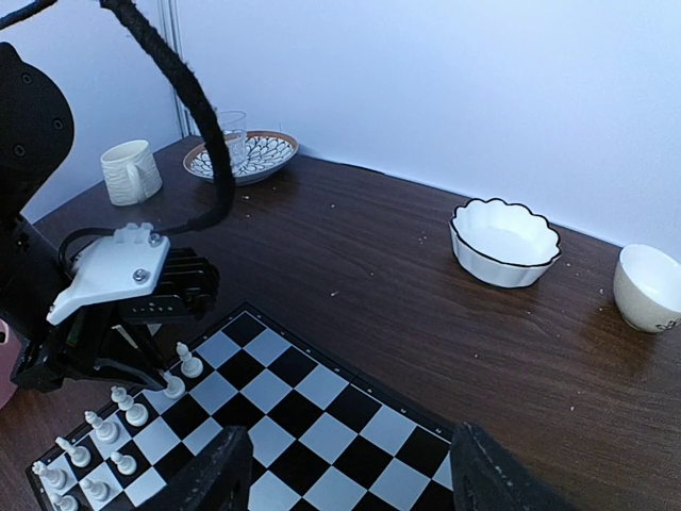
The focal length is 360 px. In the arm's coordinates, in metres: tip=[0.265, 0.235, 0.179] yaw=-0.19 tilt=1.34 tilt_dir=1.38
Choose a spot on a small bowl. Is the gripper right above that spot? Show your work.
Small bowl: pixel (504, 244)
Spot straight below the gripper: below the image
Gap right in the image ≈ 0.200 m
Gap up in the image ≈ 0.312 m
Image right, in the arm's axes = (cos(yaw), sin(yaw)) = (cos(-0.19), sin(-0.19)) = (0.982, -0.189)
Image up, in the arm's axes = (-sin(yaw), cos(yaw)) = (0.189, 0.982)
Move = gap right × image right + gap up × image up = 0.200 × (0.982, -0.189) + 0.312 × (0.189, 0.982) = (0.255, 0.269) m
Goal = tip + move = (0.265, 0.235) + (0.255, 0.269) = (0.520, 0.504) m
Length of the move = √(0.255² + 0.269²) = 0.371 m
Lined up (within 0.02 m)? 0.371 ≥ 0.02, so no
